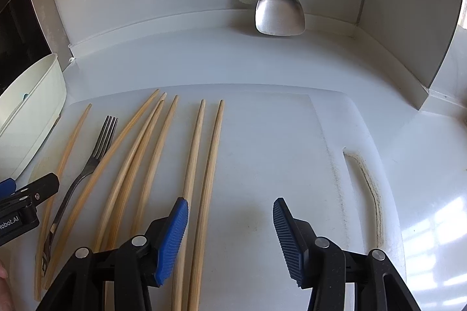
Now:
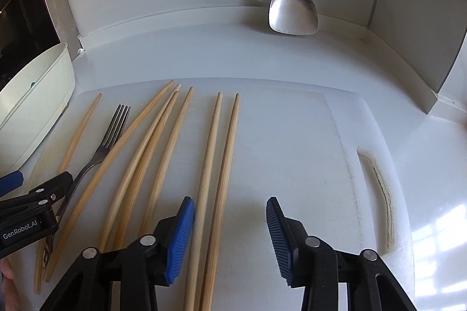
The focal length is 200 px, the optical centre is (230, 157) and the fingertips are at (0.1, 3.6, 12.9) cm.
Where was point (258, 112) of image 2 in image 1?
[241, 117]
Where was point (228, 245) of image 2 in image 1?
[214, 248]
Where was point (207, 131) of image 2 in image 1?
[191, 139]
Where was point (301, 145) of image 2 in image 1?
[285, 148]
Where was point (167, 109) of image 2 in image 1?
[153, 118]
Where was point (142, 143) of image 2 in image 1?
[130, 152]
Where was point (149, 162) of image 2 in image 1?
[136, 171]
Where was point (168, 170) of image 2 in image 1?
[155, 178]
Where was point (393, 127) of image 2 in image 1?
[382, 125]
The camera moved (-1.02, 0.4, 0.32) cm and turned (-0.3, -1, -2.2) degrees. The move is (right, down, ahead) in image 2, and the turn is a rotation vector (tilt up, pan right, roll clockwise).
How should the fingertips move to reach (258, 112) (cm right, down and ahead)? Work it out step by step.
In image 1: (241, 117)
Lens distortion: small
Corrected for the turn = (241, 117) rotated by (0.3, 1, 2.2) degrees = (246, 116)
Shift in x = 246 − 258 = -12 px
Pixels from centre = 246 − 230 = 16 px
Depth = (focal length × move right − pixels from centre × move ahead) ÷ shift = (200 × (-1.02) − 16 × 0.32) ÷ (-12) = (-204 − 5.12) ÷ (-12) = -209.12 ÷ (-12) = 17.4 cm
Right of the camera = (x − centre x) × depth ÷ focal length = (258 − 230) × 17.4 ÷ 200 = 2.4 cm
Down from the camera = (y − centre y) × depth ÷ focal length = (112 − 157) × 17.4 ÷ 200 = -3.9 cm
Offset = (right, down, depth) − fingertips = (2.4, -3.9, 17.4) − (0.1, 3.6, 12.9) = (2.3, -7.5, 4.5) cm
If I closed now, would that point be between the fingertips? no
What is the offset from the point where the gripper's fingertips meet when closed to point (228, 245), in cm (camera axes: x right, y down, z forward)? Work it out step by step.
In image 1: (214, 248)
Lens distortion: too large to triangulate
Estimated depth ≈ 11.6 cm
Right of the camera ≈ -0.1 cm
Down from the camera ≈ 5.5 cm
Offset = (right, down, depth) − fingertips = (-0.1, 5.5, 11.6) − (0.1, 3.6, 12.9) = (-0.2, 1.9, -1.3) cm
If I closed now, would that point be between the fingertips? maybe
